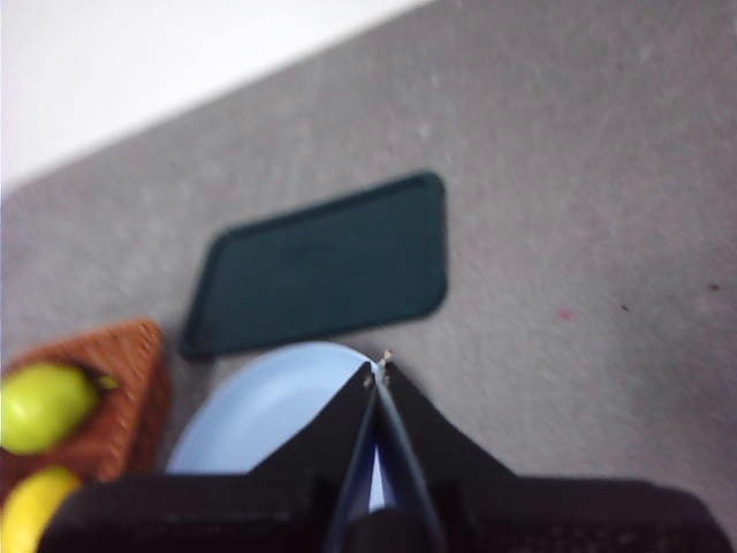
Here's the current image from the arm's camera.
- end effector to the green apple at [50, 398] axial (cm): 26.7
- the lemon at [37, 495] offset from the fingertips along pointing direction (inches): 7.7
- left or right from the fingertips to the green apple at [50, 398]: left
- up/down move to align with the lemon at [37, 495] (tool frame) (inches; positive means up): -8.7
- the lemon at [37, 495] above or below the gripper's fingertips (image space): below
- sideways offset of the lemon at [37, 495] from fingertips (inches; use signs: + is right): -10.0
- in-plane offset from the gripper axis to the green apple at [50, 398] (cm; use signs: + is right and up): -27.5, -18.2
